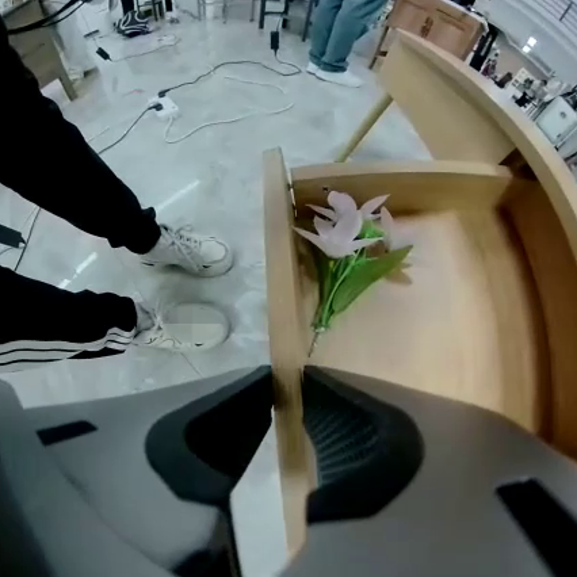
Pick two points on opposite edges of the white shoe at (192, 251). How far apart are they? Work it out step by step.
True size ≈ 16.9 cm
Endpoints: (156, 244), (232, 259)
Size in the image = sqrt((232 - 156)^2 + (259 - 244)^2) = 77 px
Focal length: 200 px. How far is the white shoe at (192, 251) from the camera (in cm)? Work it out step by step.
Distance = focal length * true size / size in the image = 200 * 16.9 / 77 = 43.9 cm
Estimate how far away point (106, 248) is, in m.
0.460
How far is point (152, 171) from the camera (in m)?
0.573
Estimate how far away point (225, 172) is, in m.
0.605
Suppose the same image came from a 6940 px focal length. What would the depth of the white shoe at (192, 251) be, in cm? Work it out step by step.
Distance = focal length * true size / size in the image = 6940 * 16.9 / 77 = 1523.2 cm
